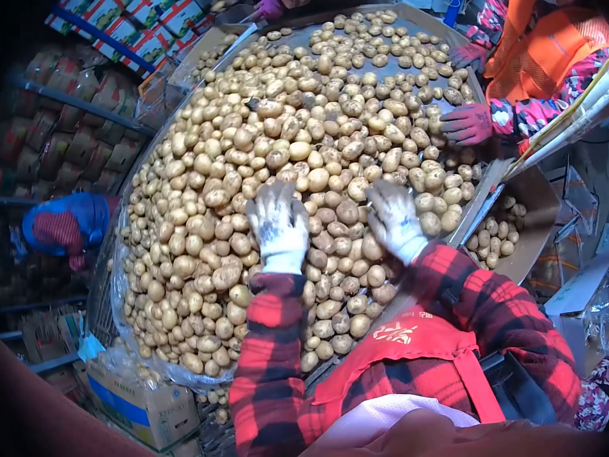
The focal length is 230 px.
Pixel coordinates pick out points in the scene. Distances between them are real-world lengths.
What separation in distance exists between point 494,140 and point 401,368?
0.622 metres

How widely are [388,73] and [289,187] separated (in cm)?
56.0

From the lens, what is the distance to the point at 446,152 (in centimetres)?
50.4

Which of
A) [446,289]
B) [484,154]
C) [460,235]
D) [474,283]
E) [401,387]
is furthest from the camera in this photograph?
[484,154]

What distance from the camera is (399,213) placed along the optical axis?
429mm

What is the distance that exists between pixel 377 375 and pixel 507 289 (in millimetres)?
258

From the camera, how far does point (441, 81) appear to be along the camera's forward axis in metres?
0.547

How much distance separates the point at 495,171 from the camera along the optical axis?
0.455 metres

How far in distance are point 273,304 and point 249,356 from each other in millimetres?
97

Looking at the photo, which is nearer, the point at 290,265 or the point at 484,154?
the point at 290,265

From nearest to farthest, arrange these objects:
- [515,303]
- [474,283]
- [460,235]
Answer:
[515,303] < [474,283] < [460,235]

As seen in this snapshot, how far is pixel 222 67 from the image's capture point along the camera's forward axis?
2.186 ft

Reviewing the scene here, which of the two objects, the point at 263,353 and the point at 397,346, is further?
the point at 263,353

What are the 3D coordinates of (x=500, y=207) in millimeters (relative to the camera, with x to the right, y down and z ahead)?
(713, -84, 631)

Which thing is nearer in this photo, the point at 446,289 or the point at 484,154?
the point at 446,289

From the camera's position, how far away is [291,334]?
369 millimetres

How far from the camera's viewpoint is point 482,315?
272 millimetres

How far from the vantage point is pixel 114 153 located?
1451 mm

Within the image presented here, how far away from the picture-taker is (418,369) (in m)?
0.197

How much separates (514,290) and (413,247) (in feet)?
0.706

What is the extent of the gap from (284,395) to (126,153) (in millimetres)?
2220

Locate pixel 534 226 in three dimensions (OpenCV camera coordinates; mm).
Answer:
(783, -14, 505)

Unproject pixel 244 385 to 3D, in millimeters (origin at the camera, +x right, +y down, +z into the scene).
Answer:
(-102, 251, 305)
